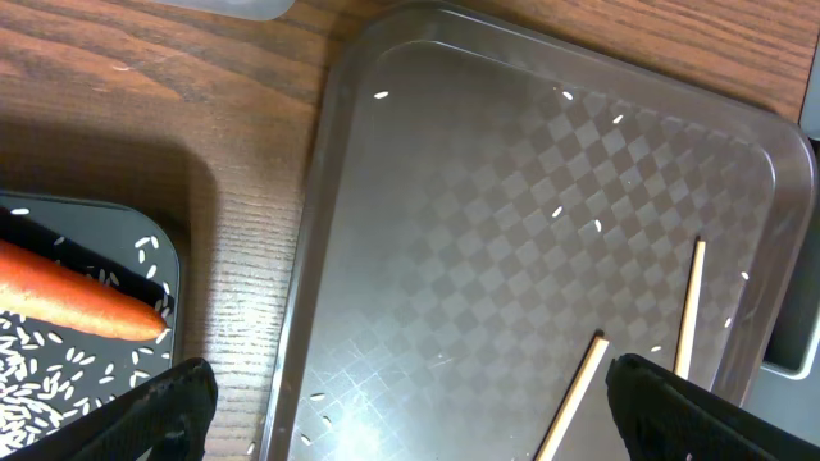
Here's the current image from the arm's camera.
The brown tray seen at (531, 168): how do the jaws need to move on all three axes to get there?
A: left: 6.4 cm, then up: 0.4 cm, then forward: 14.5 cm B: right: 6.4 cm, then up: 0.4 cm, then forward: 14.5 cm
B
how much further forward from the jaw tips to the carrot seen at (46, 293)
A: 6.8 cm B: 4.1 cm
A
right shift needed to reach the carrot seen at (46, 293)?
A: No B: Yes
A
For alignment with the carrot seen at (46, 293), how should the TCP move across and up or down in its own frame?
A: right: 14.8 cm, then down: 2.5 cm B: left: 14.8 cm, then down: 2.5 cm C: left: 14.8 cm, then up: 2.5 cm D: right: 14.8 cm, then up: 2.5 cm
B
